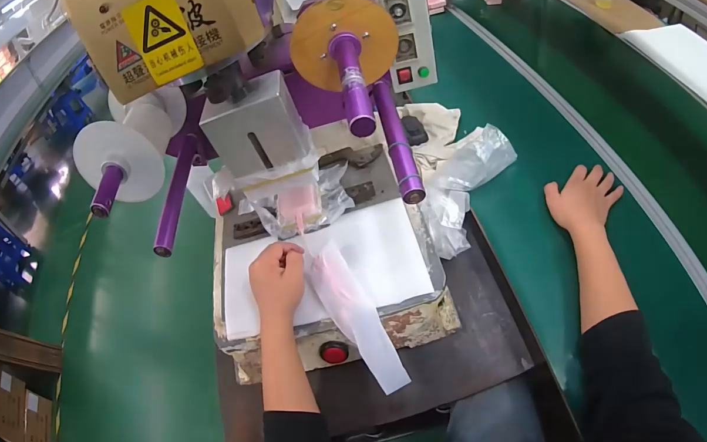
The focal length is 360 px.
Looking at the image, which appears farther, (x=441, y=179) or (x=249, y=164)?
(x=441, y=179)

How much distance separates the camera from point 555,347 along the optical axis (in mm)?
444

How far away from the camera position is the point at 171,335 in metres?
2.018

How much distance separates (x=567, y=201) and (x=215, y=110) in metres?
0.561

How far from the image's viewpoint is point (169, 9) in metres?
0.233

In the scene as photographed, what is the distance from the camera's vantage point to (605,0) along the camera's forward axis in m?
0.882

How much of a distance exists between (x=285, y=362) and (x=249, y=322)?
105 mm

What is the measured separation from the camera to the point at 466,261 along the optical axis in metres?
0.628

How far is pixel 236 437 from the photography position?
1.754 ft

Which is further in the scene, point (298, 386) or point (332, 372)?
point (332, 372)

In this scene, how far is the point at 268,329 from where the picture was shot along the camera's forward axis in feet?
1.641

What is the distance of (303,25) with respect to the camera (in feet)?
1.347

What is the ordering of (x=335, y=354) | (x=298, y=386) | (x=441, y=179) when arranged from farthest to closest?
(x=441, y=179), (x=335, y=354), (x=298, y=386)

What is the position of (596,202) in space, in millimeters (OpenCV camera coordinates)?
(400, -18, 504)

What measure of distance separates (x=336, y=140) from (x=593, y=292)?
0.553 m

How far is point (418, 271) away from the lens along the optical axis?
1.770 feet

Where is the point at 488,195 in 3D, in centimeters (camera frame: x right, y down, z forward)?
(24.4, -4.3, 62.7)

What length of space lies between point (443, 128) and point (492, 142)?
0.148 meters

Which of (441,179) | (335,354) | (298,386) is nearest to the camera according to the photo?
(298,386)

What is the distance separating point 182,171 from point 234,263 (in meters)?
0.188

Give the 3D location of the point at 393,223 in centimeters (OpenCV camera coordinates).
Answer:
(6.6, 0.5, 60.3)

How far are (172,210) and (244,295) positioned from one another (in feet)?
0.617
